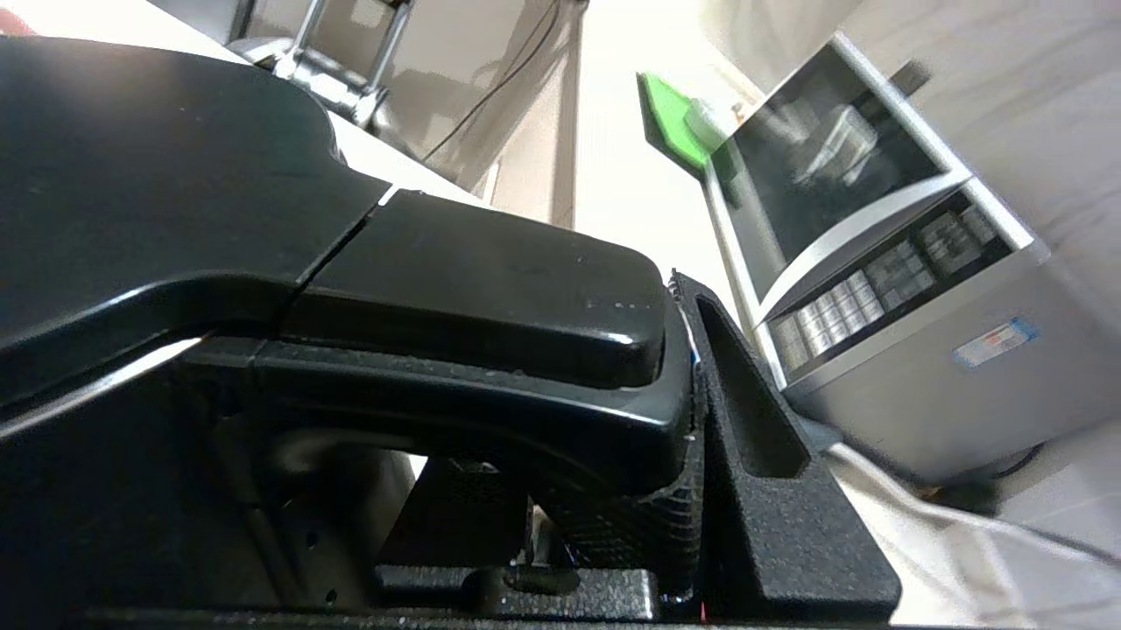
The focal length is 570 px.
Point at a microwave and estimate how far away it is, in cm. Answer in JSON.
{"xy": [924, 335], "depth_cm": 54.8}
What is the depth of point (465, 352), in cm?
6.6
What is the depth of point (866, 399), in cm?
63.5
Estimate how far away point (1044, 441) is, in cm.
69.9
